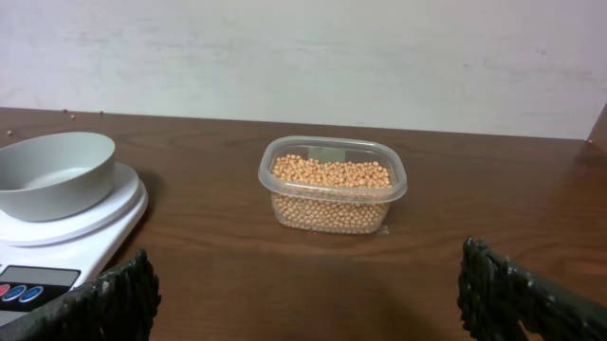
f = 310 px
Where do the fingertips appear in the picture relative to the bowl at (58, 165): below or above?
below
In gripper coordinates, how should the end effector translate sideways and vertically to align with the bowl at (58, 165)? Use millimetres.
left 282 millimetres / down 71 millimetres
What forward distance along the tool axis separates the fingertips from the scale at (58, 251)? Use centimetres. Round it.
roughly 15 centimetres
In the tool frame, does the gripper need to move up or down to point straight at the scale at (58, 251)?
down
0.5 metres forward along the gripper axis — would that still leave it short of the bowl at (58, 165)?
no
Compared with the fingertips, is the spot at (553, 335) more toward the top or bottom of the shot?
bottom
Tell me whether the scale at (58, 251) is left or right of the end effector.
left
